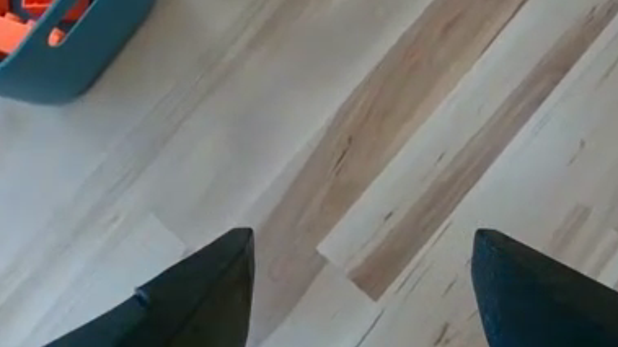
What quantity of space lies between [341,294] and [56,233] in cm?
17.4

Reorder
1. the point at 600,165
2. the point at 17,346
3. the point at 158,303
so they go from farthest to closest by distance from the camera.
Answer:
the point at 17,346
the point at 600,165
the point at 158,303

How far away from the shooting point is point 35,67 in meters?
0.27

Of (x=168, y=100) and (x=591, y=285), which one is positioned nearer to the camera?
(x=591, y=285)

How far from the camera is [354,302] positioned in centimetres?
28.9

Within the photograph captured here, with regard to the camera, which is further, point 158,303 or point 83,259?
point 83,259

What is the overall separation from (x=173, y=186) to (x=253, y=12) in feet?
0.39

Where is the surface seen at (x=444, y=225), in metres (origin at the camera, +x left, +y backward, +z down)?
(-0.075, -0.290, 0.029)

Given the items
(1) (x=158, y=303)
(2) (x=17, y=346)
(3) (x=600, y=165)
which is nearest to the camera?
(1) (x=158, y=303)

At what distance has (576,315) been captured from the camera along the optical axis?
7.1cm

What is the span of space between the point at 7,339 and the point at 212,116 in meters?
0.18

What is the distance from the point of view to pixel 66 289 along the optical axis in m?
0.31

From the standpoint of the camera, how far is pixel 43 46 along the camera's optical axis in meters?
0.27

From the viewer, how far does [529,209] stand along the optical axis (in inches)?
11.24

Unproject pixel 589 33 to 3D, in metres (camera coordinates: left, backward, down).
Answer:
(-0.163, -0.299, -0.081)

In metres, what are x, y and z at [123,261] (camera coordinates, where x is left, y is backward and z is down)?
(0.108, -0.310, 0.051)

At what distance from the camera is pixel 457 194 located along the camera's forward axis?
293 mm

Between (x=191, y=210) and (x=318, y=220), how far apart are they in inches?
2.95

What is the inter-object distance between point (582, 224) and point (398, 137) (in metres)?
0.11

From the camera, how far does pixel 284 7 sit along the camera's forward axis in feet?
1.08

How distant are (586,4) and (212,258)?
0.30 m

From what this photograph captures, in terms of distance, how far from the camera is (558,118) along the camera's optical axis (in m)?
0.29

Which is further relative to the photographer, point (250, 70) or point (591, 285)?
point (250, 70)
